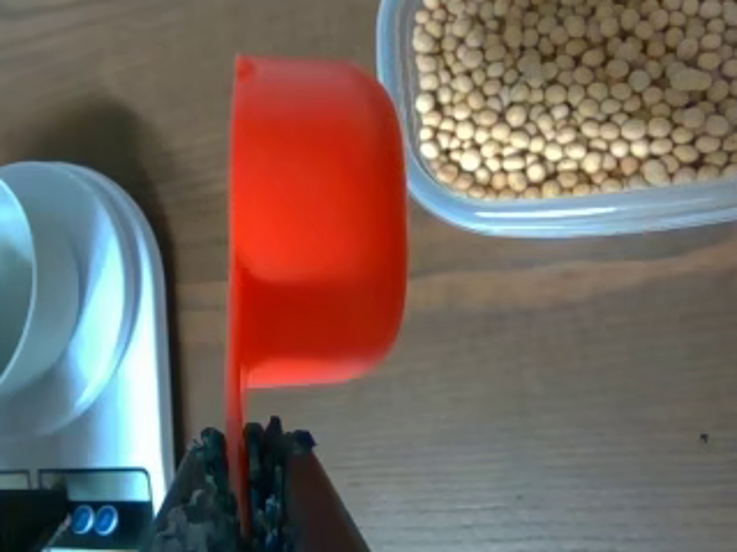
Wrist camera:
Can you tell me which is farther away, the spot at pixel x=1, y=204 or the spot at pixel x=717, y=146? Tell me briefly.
The spot at pixel x=1, y=204 is more distant.
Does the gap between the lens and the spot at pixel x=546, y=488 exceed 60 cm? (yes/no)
no
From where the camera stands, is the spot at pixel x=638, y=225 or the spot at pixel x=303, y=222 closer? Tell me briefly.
That would be the spot at pixel x=303, y=222.
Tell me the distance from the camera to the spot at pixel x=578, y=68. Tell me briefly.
About 27.3 cm from the camera.
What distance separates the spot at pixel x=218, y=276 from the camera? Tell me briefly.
The depth is 36.4 cm.
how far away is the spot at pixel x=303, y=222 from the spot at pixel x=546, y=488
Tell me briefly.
Looks like 24.4 cm.
